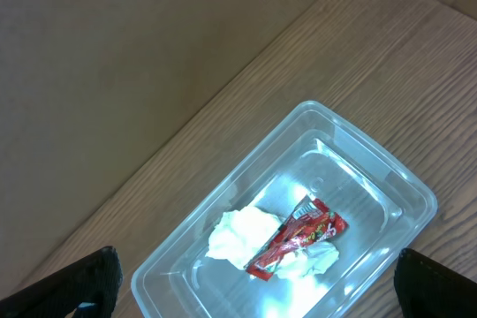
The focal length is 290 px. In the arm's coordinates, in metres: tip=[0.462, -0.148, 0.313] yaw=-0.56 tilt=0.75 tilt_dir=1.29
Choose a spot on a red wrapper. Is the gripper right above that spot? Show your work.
Red wrapper: pixel (314, 223)
Going straight down, the gripper lands at: (315, 247)
Gap right in the picture ~ 0.002 m
Gap up in the picture ~ 0.029 m
Picture right, in the arm's axes = (cos(yaw), sin(yaw)) = (cos(-0.56), sin(-0.56)) = (0.847, -0.531)
Picture up, in the arm's axes = (-sin(yaw), cos(yaw)) = (0.531, 0.847)
Move = gap right * picture right + gap up * picture up = 0.002 * (0.847, -0.531) + 0.029 * (0.531, 0.847) = (0.017, 0.024) m
Target = tip + move = (0.462, -0.148) + (0.017, 0.024) = (0.479, -0.124) m
Distance to move = sqrt(0.017**2 + 0.024**2) = 0.029 m
Lined up (within 0.02 m)? 0.029 >= 0.02, so no
